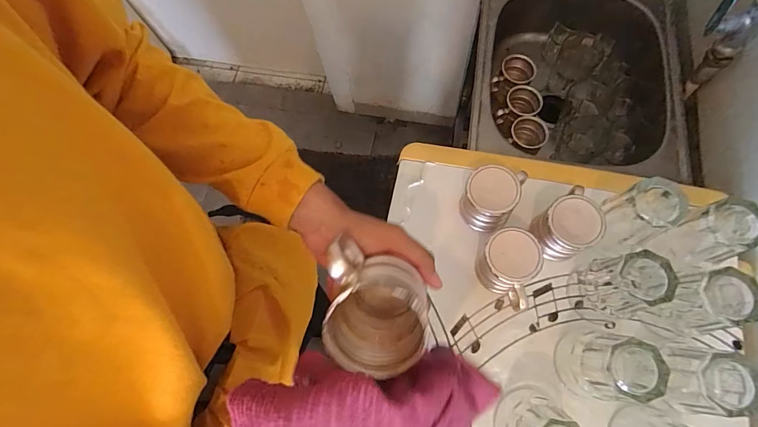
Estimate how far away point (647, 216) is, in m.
0.494
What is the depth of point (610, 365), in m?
0.439
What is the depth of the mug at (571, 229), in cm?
54.8
